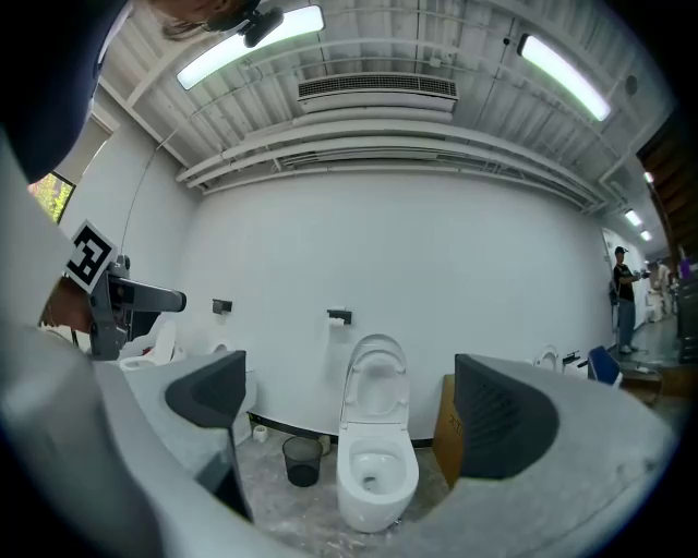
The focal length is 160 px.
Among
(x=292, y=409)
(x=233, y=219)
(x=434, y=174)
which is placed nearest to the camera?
(x=292, y=409)

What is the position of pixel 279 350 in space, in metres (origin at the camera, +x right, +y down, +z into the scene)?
(-0.539, 0.600, 1.204)

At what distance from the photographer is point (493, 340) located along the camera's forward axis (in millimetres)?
1003

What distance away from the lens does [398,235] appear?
51.24 inches

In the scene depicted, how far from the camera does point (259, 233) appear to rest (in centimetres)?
147.9

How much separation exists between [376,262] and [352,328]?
1.771ft

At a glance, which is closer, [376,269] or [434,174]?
[376,269]

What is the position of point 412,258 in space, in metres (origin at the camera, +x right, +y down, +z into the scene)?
(0.518, -0.133, 1.244)

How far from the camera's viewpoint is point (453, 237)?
1243 millimetres

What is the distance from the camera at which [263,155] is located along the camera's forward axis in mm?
1295

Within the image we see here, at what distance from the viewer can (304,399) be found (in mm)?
1089

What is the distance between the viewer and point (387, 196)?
1402mm

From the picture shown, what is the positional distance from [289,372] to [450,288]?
142.1cm

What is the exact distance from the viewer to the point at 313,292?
1.279m

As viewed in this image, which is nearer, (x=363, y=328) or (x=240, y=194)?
(x=363, y=328)

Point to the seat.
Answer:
[376, 386]

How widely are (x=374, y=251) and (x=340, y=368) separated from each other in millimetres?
939

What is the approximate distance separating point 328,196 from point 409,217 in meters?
0.766
